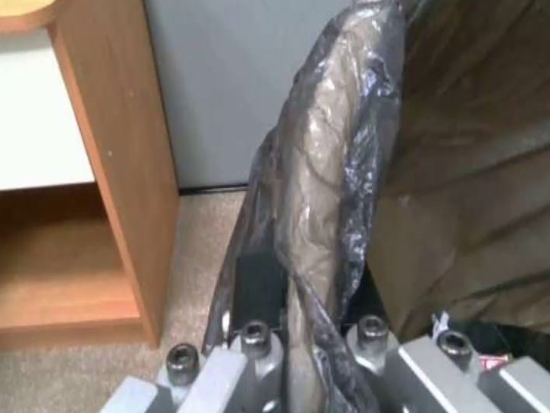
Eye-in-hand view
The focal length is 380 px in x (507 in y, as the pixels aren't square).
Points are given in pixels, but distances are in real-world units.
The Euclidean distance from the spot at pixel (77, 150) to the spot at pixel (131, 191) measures 12.2 centimeters.
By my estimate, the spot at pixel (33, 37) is 36.6 centimeters from the camera.
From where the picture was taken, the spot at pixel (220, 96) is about 78.3 centimeters away.
